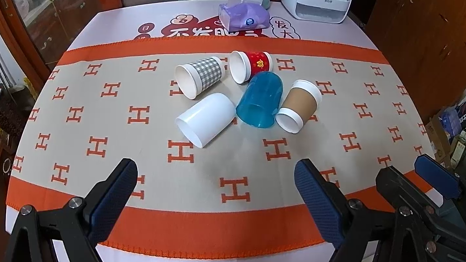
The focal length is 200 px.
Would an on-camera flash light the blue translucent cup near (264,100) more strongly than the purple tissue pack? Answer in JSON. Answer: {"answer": "yes"}
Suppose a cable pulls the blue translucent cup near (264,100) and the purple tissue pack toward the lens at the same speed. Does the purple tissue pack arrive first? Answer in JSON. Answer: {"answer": "no"}
